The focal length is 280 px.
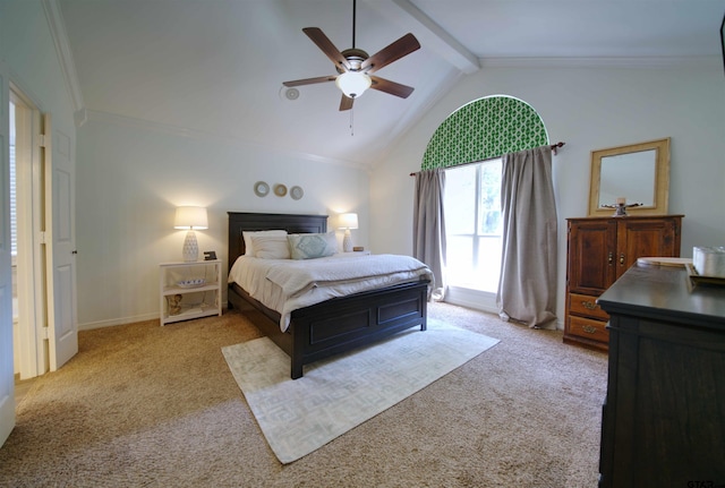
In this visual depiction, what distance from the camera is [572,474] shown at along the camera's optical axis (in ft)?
4.53

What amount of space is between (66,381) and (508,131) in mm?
5140

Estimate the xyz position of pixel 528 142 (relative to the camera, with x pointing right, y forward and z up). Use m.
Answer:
(2.09, 3.53, 1.28)

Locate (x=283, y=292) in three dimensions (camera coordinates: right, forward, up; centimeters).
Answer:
(-66, 234, -41)

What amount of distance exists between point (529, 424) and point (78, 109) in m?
4.99

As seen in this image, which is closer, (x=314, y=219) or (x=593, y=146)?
(x=593, y=146)

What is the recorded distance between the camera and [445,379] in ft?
7.34

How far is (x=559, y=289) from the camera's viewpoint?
11.0 feet

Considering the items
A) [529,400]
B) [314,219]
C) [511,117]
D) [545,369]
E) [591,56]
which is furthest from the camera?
[314,219]

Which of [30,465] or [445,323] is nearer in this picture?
[30,465]

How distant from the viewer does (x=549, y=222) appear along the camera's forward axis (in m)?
3.34

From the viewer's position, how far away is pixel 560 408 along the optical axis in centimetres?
189

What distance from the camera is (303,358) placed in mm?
2268

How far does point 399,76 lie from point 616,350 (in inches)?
158

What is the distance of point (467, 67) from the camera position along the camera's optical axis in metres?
3.76

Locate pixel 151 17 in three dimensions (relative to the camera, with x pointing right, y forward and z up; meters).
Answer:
(-1.93, 2.56, 2.07)

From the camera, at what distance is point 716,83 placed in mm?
2430

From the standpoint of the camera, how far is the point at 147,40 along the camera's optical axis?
2.72m

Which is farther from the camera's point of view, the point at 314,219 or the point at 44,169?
the point at 314,219

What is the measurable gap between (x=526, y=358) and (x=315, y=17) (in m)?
3.94

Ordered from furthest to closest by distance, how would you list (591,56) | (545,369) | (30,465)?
1. (591,56)
2. (545,369)
3. (30,465)

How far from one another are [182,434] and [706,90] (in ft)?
15.9

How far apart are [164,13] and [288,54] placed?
45.5 inches
